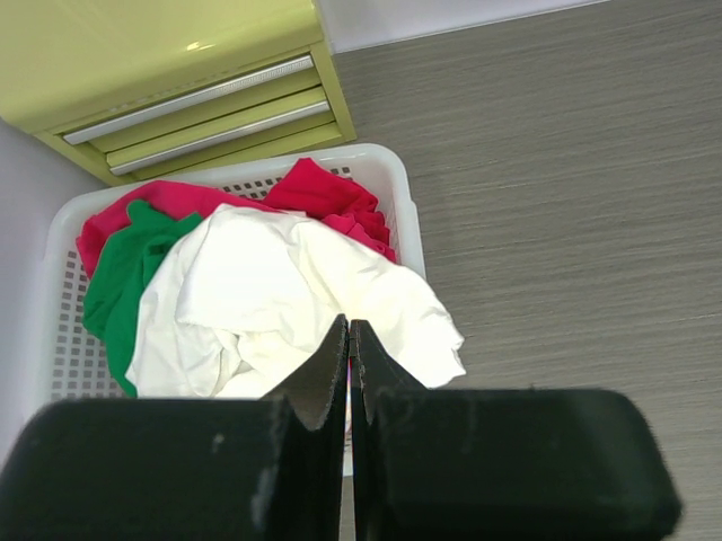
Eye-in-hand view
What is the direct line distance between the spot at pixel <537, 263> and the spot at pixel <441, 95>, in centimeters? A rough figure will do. About 22 cm
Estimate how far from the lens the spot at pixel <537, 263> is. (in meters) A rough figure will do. About 0.44 m
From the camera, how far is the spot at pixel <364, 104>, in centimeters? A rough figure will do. About 52 cm
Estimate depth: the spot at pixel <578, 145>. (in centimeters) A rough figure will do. About 46 cm
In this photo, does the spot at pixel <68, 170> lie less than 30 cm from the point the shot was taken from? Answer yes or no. No
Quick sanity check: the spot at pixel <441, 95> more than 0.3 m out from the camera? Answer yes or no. Yes
